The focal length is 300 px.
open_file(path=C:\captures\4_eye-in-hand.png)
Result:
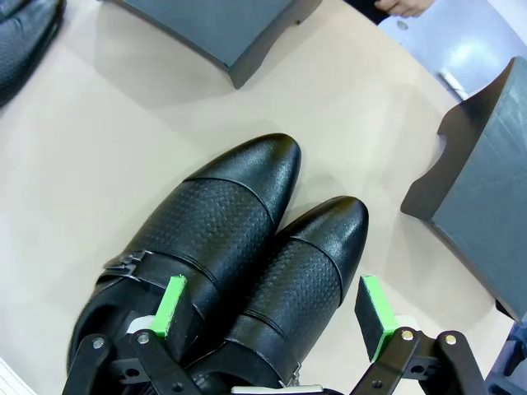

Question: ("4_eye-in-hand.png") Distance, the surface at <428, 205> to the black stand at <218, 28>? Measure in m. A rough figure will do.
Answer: 0.24m.

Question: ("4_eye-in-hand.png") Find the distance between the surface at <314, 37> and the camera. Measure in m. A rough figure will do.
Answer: 0.30m.

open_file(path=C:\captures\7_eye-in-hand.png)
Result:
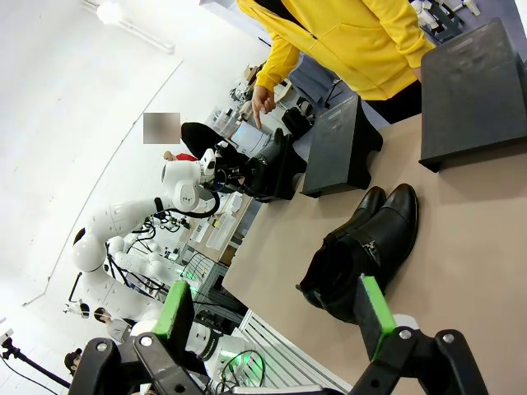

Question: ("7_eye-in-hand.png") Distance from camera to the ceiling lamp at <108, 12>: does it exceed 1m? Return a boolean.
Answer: True

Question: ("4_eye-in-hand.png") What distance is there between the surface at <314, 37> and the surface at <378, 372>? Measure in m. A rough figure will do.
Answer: 0.34m.

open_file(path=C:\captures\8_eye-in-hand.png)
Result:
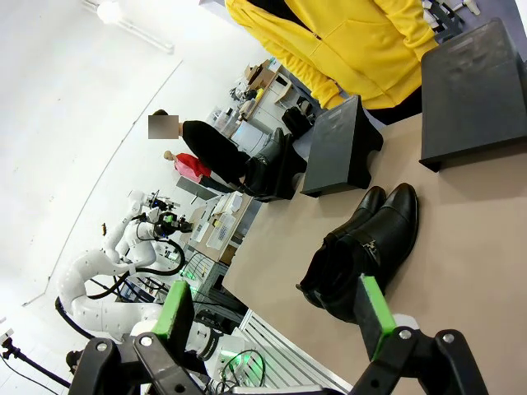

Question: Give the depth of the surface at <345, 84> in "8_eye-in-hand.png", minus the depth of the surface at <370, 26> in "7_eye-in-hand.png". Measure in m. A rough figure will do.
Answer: 0.18m.

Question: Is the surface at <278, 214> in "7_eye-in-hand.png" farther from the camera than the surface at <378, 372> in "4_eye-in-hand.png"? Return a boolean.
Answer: True

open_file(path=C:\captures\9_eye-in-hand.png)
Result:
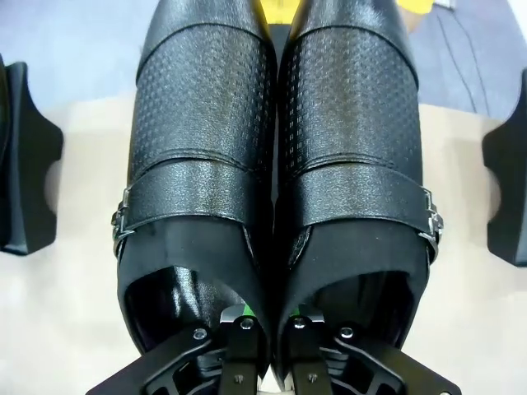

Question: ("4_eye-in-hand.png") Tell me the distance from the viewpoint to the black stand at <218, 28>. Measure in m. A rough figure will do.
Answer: 0.22m.

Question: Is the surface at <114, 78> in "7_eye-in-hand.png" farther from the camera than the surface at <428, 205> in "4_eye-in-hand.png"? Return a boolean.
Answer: True

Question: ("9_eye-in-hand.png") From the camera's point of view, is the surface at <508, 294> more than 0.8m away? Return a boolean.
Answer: False

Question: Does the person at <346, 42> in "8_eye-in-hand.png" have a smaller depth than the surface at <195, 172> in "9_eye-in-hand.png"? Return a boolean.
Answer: False

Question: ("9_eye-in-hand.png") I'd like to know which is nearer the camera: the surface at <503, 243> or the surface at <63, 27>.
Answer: The surface at <503, 243>.

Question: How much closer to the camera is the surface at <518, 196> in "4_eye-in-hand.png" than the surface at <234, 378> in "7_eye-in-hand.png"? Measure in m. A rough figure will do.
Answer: 0.69m.

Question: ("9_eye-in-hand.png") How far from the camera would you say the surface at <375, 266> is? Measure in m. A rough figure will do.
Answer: 0.09m.

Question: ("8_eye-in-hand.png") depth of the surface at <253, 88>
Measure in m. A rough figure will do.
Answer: 4.34m.

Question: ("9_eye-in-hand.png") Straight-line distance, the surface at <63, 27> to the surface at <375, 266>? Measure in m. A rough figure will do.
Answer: 2.14m.

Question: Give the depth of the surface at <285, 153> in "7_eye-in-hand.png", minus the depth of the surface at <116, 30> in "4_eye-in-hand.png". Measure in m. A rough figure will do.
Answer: 0.80m.

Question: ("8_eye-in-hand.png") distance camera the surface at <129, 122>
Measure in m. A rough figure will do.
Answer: 4.49m.

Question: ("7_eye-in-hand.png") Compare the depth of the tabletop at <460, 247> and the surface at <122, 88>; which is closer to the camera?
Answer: The tabletop at <460, 247>.

